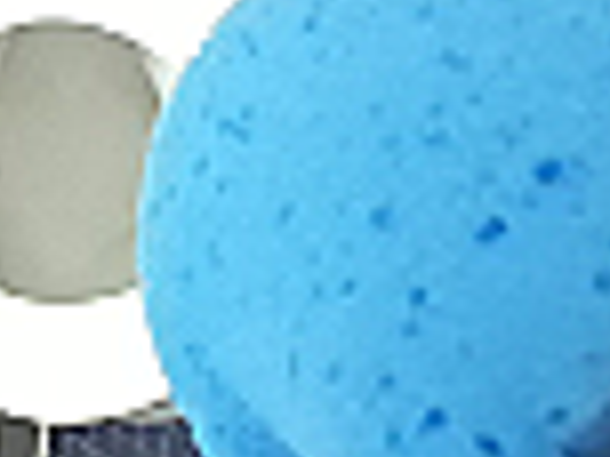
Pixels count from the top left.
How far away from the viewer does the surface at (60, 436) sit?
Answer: approximately 1.175 m
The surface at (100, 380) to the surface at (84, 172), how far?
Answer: approximately 0.293 m
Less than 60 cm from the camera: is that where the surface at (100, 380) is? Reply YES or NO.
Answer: YES
